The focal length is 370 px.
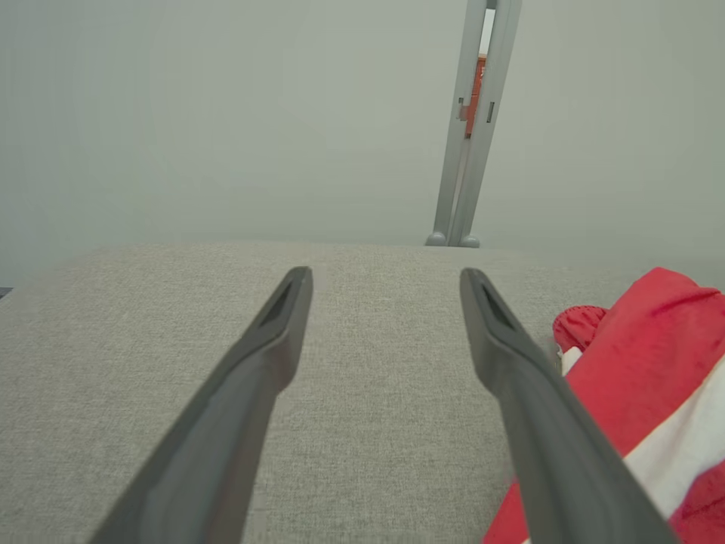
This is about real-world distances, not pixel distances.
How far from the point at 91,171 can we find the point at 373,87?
546 mm

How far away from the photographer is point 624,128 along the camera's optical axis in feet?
2.10

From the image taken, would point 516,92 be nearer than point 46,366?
No

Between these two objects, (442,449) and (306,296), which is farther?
(442,449)

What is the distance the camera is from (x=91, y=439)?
22.1cm

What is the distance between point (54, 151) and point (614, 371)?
885mm

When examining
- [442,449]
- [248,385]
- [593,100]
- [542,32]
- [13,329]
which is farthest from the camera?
[593,100]

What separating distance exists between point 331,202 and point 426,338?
0.48 metres

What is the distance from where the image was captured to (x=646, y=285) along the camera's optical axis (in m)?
0.24

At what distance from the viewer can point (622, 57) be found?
578 millimetres

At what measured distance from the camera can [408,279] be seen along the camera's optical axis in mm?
373

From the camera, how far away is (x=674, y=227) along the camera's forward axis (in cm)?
75.2

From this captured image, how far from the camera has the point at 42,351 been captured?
0.28 metres

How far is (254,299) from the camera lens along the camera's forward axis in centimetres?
33.3

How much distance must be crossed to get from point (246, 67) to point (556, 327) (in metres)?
0.60

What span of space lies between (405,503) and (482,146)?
61.8 centimetres

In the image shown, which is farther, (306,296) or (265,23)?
(265,23)

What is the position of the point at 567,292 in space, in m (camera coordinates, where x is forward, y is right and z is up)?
(0.367, 0.208, -0.020)

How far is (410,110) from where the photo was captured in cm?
63.6

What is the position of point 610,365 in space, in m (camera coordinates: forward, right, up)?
(0.207, 0.142, -0.054)

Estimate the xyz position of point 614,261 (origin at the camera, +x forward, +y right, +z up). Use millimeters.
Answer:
(439, 309, 13)

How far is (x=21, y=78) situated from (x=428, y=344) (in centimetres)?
79.1

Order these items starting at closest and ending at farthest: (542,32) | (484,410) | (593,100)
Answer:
(484,410), (542,32), (593,100)
